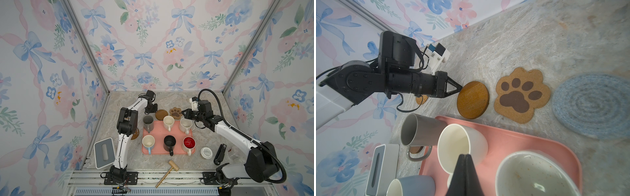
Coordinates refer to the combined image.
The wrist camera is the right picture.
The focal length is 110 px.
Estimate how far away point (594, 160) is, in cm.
16.8
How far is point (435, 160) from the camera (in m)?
0.36
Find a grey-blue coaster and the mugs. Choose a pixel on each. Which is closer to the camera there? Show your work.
Grey-blue coaster: pixel (591, 105), depth ~ 18.3 cm
Mugs: pixel (462, 144), depth ~ 27.5 cm
Compare the depths: 18.3 < 27.5
Answer: grey-blue coaster
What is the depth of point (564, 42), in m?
0.24
